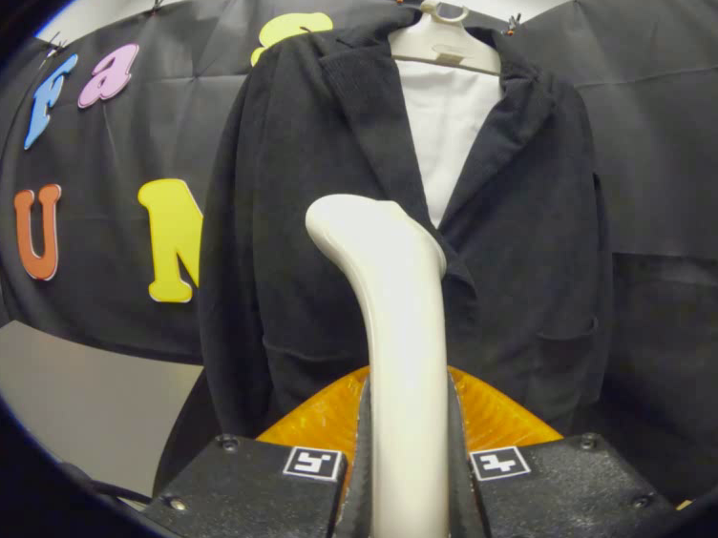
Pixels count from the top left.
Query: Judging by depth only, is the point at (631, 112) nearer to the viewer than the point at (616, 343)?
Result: yes
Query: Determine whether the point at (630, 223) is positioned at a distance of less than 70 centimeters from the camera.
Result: yes
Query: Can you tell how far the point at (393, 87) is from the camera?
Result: 23.4 centimeters
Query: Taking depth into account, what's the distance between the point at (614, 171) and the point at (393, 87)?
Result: 44.1 centimeters
